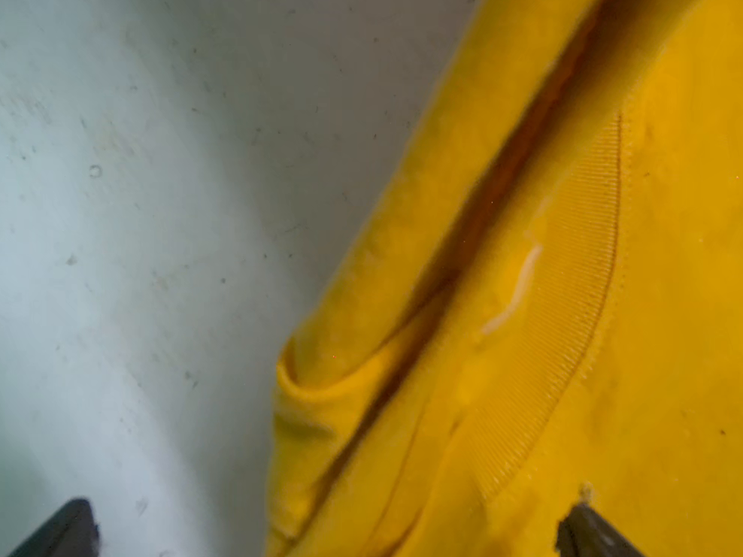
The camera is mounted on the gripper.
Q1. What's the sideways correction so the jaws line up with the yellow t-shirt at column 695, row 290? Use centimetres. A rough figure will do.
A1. Right by 10 cm.

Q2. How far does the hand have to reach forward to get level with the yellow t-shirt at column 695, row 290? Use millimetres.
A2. About 53 mm.

